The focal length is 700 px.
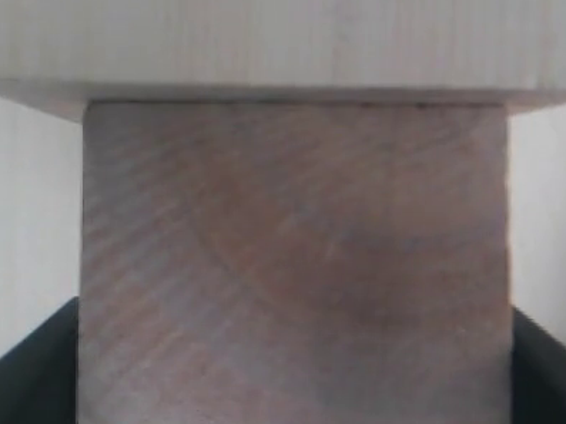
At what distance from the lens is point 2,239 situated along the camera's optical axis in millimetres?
155

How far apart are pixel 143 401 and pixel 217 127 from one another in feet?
0.102

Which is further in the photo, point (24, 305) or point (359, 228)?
point (24, 305)

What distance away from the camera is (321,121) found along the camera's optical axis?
7.9 centimetres

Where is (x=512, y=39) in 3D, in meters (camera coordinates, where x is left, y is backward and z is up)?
(-0.023, -0.070, 0.018)

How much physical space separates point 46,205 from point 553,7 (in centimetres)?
11.8

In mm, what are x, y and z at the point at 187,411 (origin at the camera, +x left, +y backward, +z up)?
(10, -78, -21)

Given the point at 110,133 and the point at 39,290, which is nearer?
the point at 110,133

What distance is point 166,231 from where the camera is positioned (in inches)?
3.09

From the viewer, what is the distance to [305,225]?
0.259ft

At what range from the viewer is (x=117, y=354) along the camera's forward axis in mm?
78

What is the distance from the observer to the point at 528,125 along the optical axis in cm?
16.0

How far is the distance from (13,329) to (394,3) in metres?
0.121

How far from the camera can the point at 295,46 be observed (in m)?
0.069

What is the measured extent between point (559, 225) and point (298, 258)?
10.3 centimetres

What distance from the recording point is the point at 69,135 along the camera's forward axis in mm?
155

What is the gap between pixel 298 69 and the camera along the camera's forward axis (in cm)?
6.9

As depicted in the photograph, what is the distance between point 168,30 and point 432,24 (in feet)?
0.087

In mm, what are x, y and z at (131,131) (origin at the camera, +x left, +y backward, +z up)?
(17, -79, 9)

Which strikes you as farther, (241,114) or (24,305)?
(24,305)
